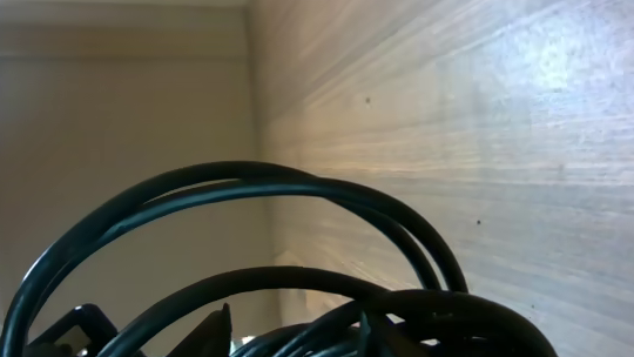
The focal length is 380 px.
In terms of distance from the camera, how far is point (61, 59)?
744mm

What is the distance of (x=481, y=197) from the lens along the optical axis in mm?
307

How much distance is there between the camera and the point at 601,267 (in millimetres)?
230

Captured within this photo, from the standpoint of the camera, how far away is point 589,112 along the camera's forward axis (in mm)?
226

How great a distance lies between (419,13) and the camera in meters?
0.348

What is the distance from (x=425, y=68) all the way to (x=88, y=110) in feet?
2.314

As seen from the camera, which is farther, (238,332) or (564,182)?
(238,332)

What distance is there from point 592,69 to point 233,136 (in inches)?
29.10

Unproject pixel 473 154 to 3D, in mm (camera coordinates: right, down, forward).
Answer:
(125, -19, 311)

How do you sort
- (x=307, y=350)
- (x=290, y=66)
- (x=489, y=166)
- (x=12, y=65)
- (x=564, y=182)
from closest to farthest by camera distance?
(x=307, y=350) < (x=564, y=182) < (x=489, y=166) < (x=290, y=66) < (x=12, y=65)

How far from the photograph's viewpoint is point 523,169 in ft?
0.890

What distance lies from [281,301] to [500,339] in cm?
86.7

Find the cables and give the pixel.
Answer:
(245,188)

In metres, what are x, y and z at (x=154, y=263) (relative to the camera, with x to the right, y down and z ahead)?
(-0.358, 0.188, 0.815)

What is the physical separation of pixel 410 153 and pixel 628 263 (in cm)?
20.1

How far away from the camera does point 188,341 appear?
0.072 metres

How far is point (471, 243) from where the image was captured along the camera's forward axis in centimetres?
32.4

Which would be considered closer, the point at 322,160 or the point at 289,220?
the point at 322,160
